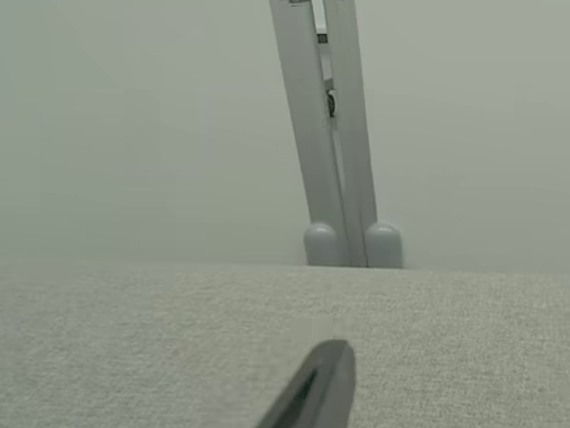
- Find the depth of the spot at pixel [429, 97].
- approx. 63.9 cm
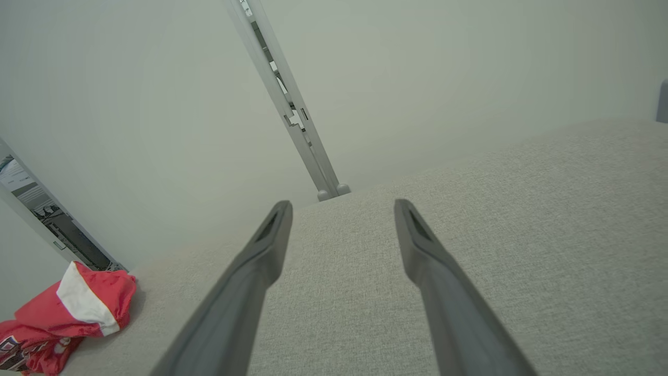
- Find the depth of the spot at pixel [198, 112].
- approx. 75.9 cm
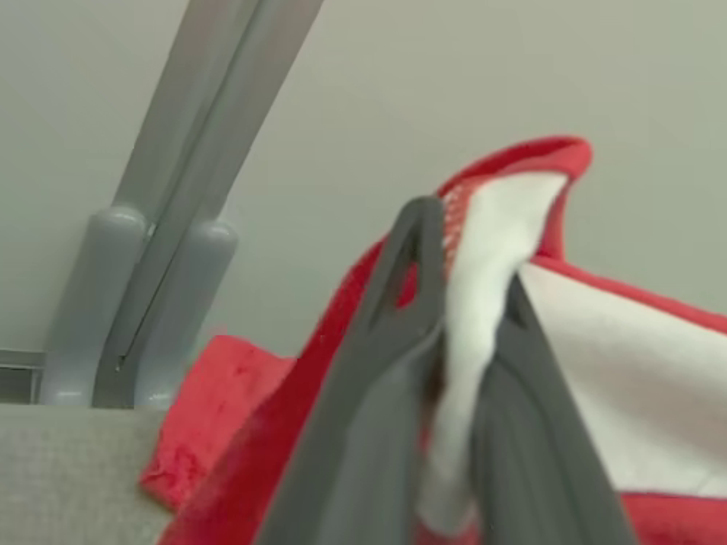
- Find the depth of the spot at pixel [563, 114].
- approx. 58.5 cm
